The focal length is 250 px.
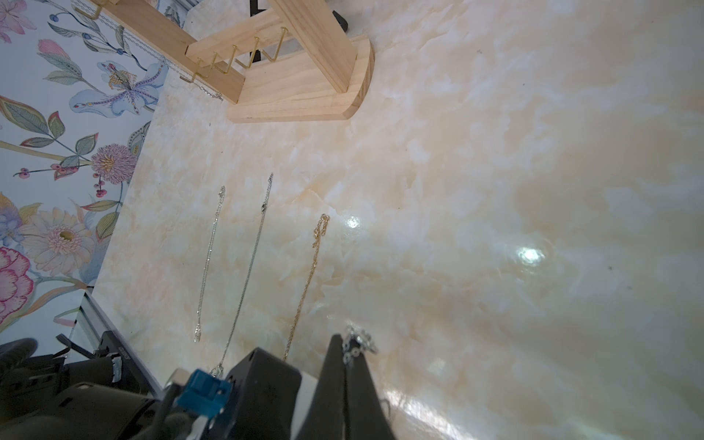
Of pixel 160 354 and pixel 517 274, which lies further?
pixel 160 354

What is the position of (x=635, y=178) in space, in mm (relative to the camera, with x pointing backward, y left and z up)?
(-141, -168, 17)

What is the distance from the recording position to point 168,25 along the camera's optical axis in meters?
0.290

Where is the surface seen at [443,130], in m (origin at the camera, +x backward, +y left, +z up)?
(-0.207, -0.084, 0.063)

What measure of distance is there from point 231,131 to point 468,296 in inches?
15.16

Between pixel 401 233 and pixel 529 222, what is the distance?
3.45 inches

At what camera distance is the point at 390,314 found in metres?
0.198

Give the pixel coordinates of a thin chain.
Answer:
(205,88)

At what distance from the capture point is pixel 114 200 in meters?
0.614

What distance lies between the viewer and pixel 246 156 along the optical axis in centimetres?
35.5

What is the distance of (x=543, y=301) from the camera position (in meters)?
0.151

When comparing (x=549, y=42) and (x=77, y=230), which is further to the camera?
(x=77, y=230)

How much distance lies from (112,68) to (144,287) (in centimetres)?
50.9

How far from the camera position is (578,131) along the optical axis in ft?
0.524

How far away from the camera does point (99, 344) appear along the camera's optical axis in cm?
45.4

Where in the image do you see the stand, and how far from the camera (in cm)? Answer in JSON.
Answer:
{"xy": [304, 87], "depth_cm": 29.8}

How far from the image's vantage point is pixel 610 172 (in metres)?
0.147

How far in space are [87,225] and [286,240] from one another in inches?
24.49
